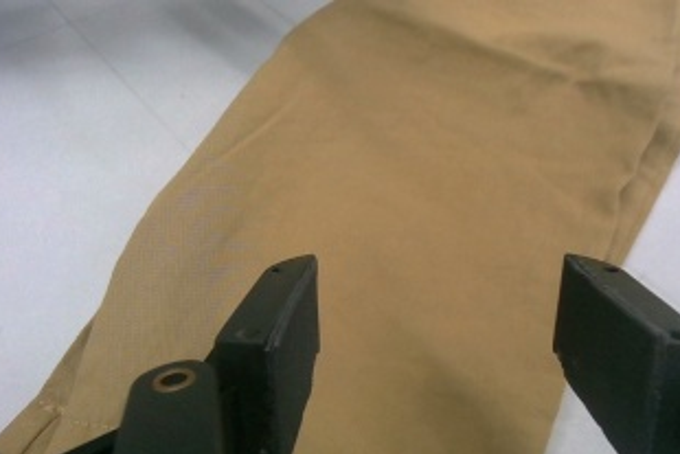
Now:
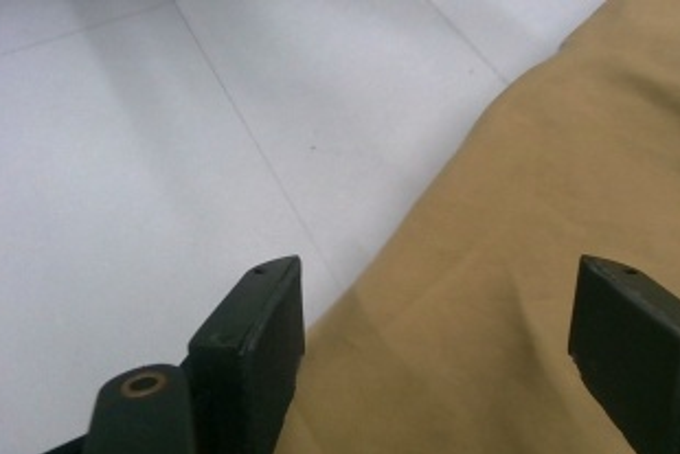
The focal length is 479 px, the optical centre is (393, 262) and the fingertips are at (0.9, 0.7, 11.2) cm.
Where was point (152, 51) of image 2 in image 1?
[54, 51]
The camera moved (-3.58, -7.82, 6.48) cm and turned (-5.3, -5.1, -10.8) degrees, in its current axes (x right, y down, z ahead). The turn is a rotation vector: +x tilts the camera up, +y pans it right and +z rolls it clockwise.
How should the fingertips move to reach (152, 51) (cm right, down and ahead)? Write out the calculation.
Match in image 1: (54, 51)
Lens distortion: small
With the camera's turn undone = (54, 51) rotated by (5.3, 5.1, 10.8) degrees = (147, -48)
Parallax in y = -48 - 51 = -99 px
Pixels from centre = -48 - 262 = -310 px
Depth = (focal length * move down - pixels from centre * move ahead) / parallax = (479 * (-7.82) - (-310) * 6.48) / (-99) = (-3745.78 - (-2008.8)) / (-99) = -1736.98 / (-99) = 17.5 cm
Right of the camera ~ -8.9 cm
Down from the camera ~ -7.8 cm
From the fingertips = (right, down, depth) - fingertips = (-8.9, -7.8, 17.5) - (0.9, 0.7, 11.2) = (-9.8, -8.5, 6.3) cm
Between the fingers? no
